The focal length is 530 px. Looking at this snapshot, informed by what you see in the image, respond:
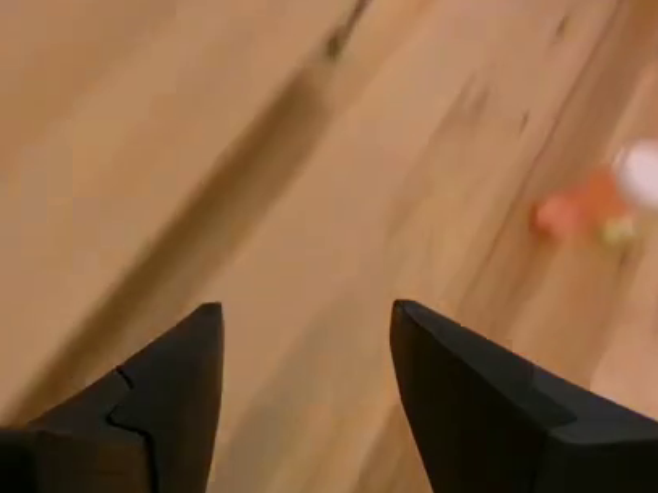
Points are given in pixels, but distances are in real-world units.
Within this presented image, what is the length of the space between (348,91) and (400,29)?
55 millimetres

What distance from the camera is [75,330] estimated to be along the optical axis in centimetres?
15.4

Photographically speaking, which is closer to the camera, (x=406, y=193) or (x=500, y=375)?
(x=500, y=375)

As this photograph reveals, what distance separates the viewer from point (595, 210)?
263 millimetres

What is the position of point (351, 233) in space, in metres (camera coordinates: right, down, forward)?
(0.010, -0.006, 0.250)

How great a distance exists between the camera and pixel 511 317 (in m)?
0.27

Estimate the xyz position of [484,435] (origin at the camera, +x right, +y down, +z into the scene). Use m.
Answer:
(0.020, 0.025, 0.074)

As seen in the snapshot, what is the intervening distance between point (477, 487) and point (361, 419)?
15.6 centimetres

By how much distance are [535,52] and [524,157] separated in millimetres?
73

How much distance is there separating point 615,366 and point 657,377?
2.5 centimetres

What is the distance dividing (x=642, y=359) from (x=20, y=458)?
31.3 centimetres

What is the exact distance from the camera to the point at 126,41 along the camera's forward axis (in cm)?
18.5

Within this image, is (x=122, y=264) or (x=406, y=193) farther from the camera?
(x=406, y=193)

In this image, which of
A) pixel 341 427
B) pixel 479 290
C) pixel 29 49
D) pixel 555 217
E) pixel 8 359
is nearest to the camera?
pixel 8 359

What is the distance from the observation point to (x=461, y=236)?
270 mm

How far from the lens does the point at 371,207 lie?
0.843 feet

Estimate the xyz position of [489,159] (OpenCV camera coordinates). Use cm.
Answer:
(8.3, -4.7, 29.0)

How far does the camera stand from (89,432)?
5.5cm

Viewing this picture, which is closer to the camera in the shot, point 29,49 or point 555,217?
point 29,49

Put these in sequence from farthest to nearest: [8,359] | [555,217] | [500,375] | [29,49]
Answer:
1. [555,217]
2. [29,49]
3. [8,359]
4. [500,375]

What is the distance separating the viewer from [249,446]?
207 millimetres

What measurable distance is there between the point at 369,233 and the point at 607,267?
0.14m

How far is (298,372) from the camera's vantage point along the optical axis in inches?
8.74
